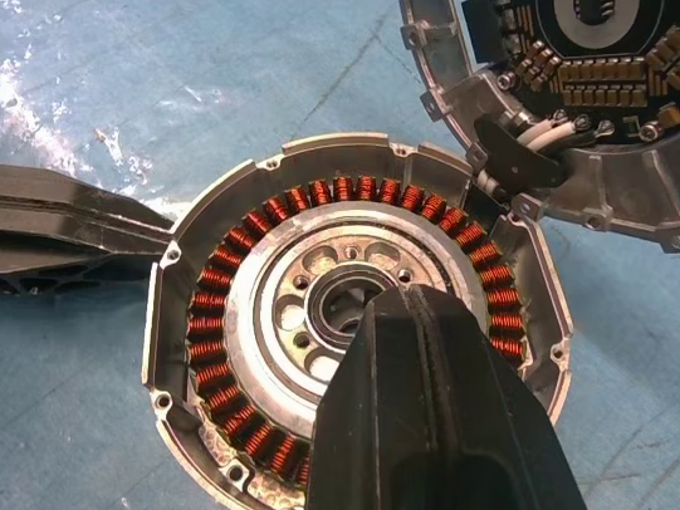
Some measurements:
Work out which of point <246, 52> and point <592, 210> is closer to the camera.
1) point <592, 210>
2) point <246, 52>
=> 1
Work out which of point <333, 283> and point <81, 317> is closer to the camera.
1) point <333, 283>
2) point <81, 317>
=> 1
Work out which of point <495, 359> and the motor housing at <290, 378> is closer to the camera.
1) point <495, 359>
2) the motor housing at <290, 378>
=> 1
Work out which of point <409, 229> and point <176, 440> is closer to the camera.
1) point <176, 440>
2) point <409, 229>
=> 1
